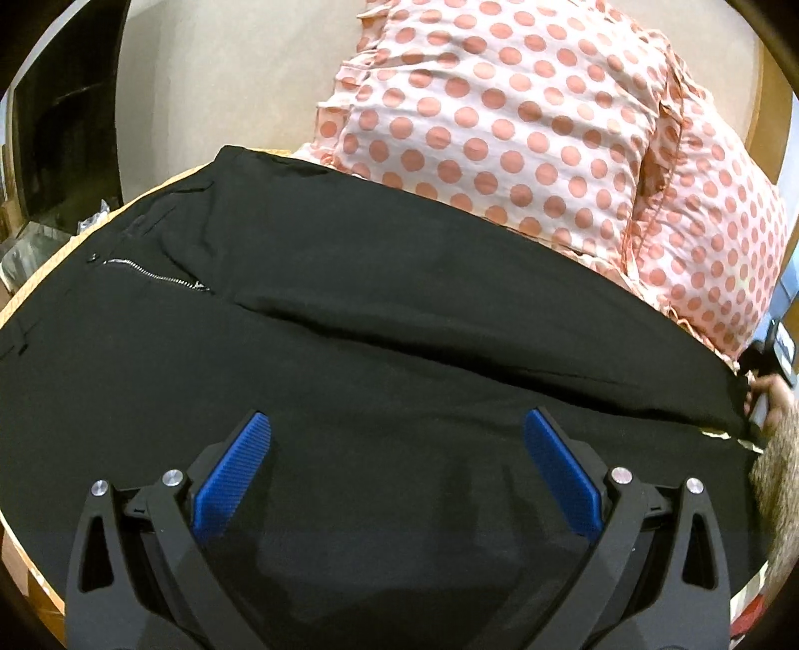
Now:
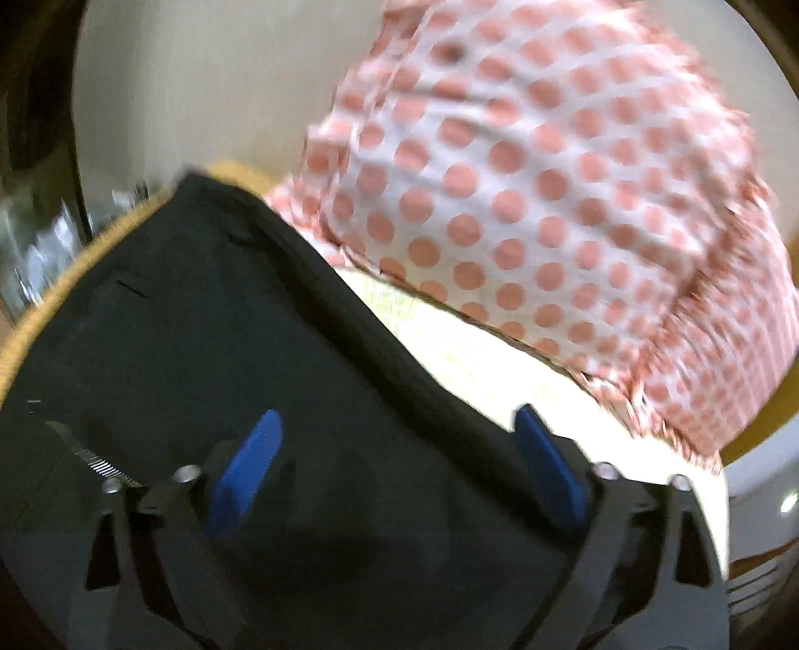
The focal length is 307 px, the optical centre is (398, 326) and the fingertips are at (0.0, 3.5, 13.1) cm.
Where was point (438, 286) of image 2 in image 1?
[428, 186]
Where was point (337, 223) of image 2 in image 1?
[347, 158]
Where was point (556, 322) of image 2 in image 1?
[528, 200]
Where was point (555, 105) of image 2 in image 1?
[485, 49]
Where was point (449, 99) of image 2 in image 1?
[411, 62]
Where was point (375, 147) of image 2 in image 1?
[368, 98]
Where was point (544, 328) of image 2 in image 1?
[520, 207]
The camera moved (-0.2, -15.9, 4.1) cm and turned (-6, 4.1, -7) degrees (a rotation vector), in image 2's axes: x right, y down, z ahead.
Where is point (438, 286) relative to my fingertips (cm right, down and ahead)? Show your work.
Same point in image 1: (428, 186)
Lens distortion: too large to triangulate
Depth: about 27.8 cm
Right of the camera = (x - centre x) * depth / focal length = (438 - 398) * 27.8 / 307 = 3.6 cm
Down from the camera = (y - centre y) * depth / focal length = (286 - 326) * 27.8 / 307 = -3.6 cm
From the fingertips = (right, down, depth) - fingertips = (3.6, -3.6, 27.8) - (0.0, 3.5, 13.1) = (3.6, -7.1, 14.7) cm
Is that point where the fingertips would close? no
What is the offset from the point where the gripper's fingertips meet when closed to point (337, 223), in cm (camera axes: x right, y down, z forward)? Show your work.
Same point in image 1: (347, 158)
Lens distortion: too large to triangulate
Depth: about 27.6 cm
Right of the camera: about -5.8 cm
Down from the camera: about -9.7 cm
From the fingertips = (right, down, depth) - fingertips = (-5.8, -9.7, 27.6) - (0.0, 3.5, 13.1) = (-5.8, -13.2, 14.5) cm
Is that point where the fingertips would close? no
